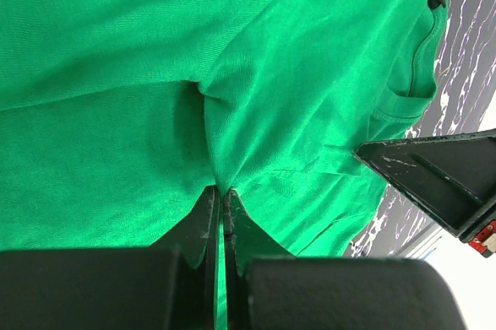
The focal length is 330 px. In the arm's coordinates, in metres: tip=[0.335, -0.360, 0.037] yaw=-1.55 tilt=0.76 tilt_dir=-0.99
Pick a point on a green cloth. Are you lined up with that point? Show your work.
Green cloth: pixel (128, 79)
Where the gripper would land if it went straight down: (196, 176)
Gap right in the picture: about -0.030 m
Gap up in the picture: about 0.056 m
Picture right, in the arm's axes = (cos(yaw), sin(yaw)) = (cos(-1.55), sin(-1.55)) = (0.021, -1.000)
Picture up, in the arm's axes = (-sin(yaw), cos(yaw)) = (1.000, 0.021)
Move = gap right * picture right + gap up * picture up = -0.030 * (0.021, -1.000) + 0.056 * (1.000, 0.021) = (0.055, 0.031) m
Target = tip + move = (0.335, -0.360) + (0.055, 0.031) = (0.390, -0.329) m
Distance to move = sqrt(0.055^2 + 0.031^2) = 0.063 m
Lined up (within 0.02 m)? 0.063 >= 0.02, so no
